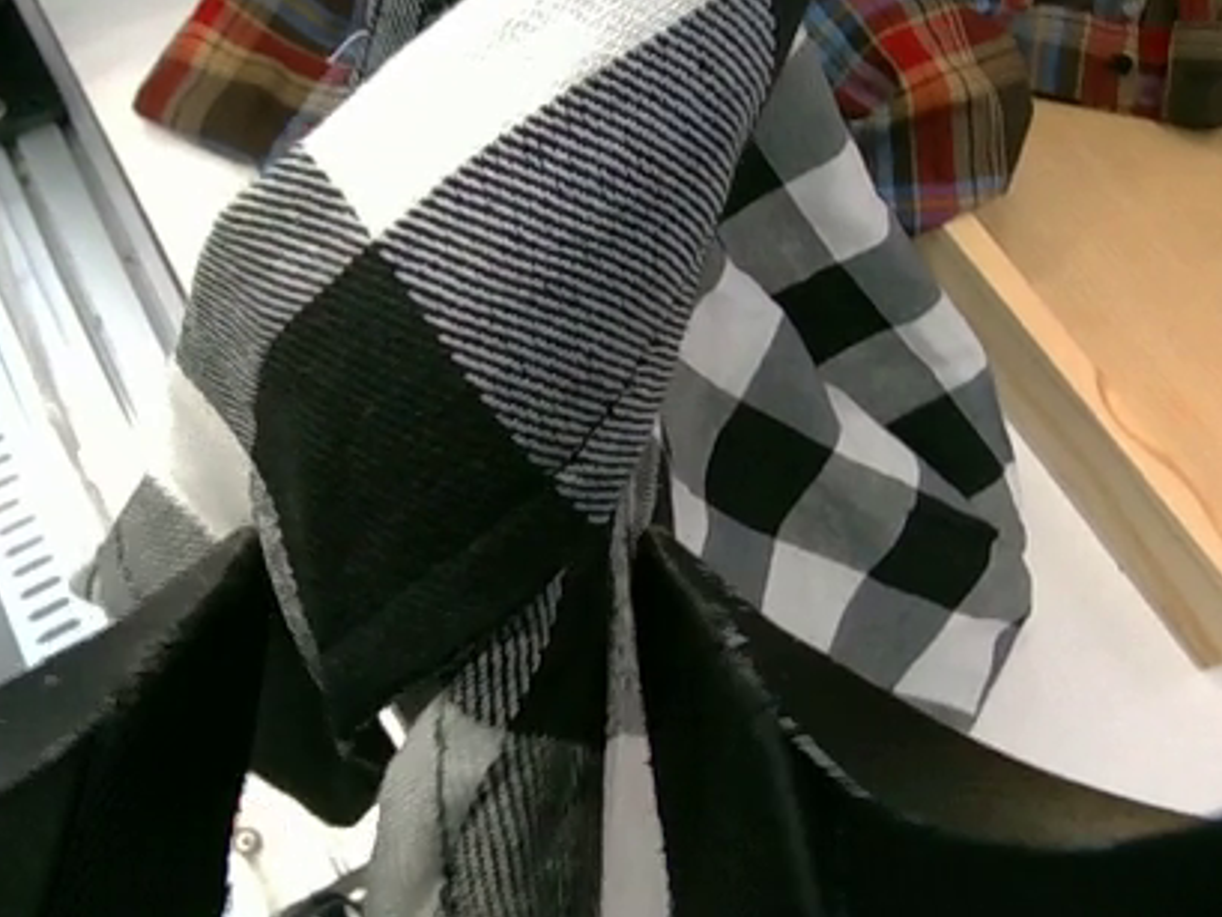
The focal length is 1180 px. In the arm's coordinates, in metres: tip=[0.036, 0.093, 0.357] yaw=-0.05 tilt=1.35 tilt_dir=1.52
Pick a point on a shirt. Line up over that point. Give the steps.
Shirt: at (536, 141)
Where the gripper would land: (445, 548)
Offset right in the image ~ 0.007 m
Offset up in the image ~ 0.009 m
Image right, in the arm's axes = (cos(yaw), sin(yaw)) = (cos(-0.05), sin(-0.05)) = (0.999, -0.050)
Image up, in the arm's axes = (-sin(yaw), cos(yaw)) = (0.050, 0.999)
Move = offset right * image right + offset up * image up = 0.007 * (0.999, -0.050) + 0.009 * (0.050, 0.999) = (0.007, 0.009) m
Goal = tip + move = (0.036, 0.093) + (0.007, 0.009) = (0.043, 0.102) m
Distance to move = sqrt(0.007**2 + 0.009**2) = 0.011 m
Already lined up (within 0.02 m)? 0.011 < 0.02, so yes
